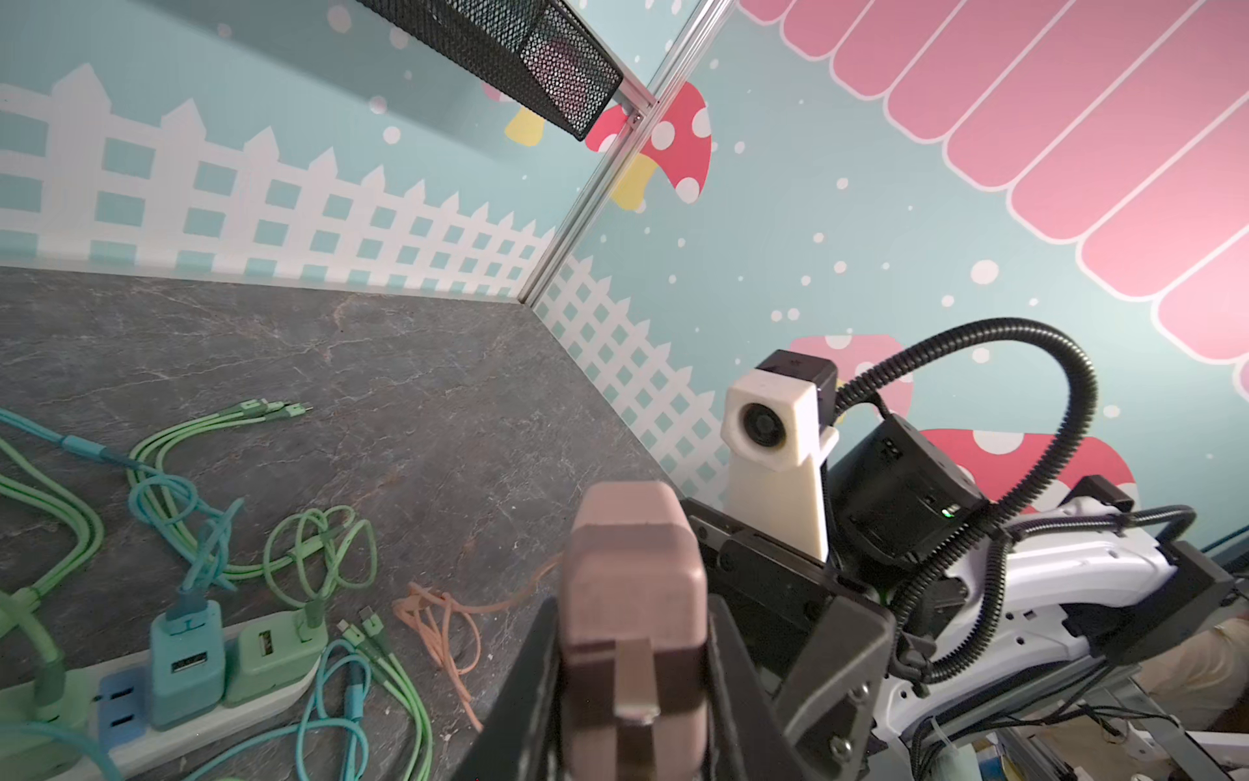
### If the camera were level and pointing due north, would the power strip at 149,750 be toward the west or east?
West

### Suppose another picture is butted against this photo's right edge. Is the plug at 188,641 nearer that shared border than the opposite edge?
No

